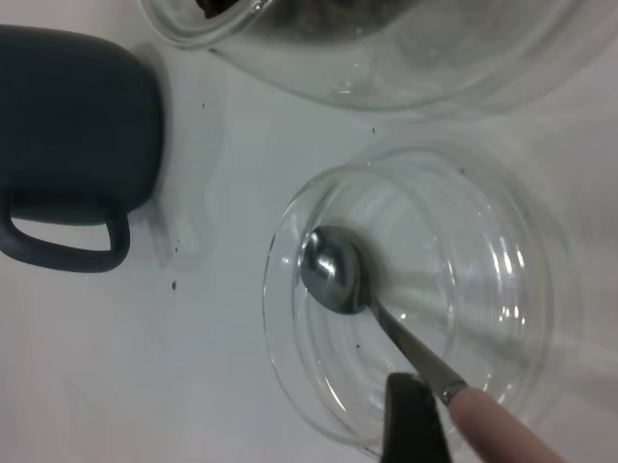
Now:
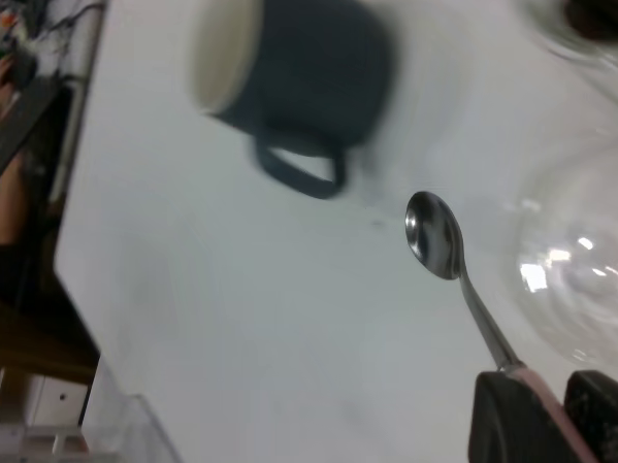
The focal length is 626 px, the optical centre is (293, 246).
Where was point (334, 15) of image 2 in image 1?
[65, 62]
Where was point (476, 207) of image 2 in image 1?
[255, 246]
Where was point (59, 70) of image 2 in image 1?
out of view
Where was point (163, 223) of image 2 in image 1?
[4, 327]
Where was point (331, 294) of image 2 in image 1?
[152, 375]
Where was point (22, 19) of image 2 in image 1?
out of view
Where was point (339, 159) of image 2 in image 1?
[119, 221]
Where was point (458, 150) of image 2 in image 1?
[228, 184]
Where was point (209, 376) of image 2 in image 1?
out of view
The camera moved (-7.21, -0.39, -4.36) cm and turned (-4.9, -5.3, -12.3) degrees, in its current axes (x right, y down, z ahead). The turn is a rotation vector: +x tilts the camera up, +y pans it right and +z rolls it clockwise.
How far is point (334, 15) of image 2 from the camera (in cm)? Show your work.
In image 1: (65, 62)
Lens distortion: small
With the camera's turn undone = (65, 62) rotated by (4.9, 5.3, 12.3) degrees = (172, -31)
Parallax in x = 172 - 334 = -162 px
Pixels from centre = 172 - 293 = -121 px
Depth = (focal length × move right - pixels from centre × move ahead) / parallax = (626 × (-7.21) - (-121) × (-4.36)) / (-162) = (-4513.46 - 527.56) / (-162) = -5041.02 / (-162) = 31.1 cm
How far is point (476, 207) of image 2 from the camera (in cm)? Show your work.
In image 1: (255, 246)
Lens distortion: small
With the camera's turn undone = (255, 246) rotated by (4.9, 5.3, 12.3) degrees = (319, 191)
Parallax in x = 319 - 476 = -157 px
Pixels from centre = 319 - 293 = 26 px
Depth = (focal length × move right - pixels from centre × move ahead) / parallax = (626 × (-7.21) - 26 × (-4.36)) / (-157) = (-4513.46 - (-113.36)) / (-157) = -4400.1 / (-157) = 28.0 cm
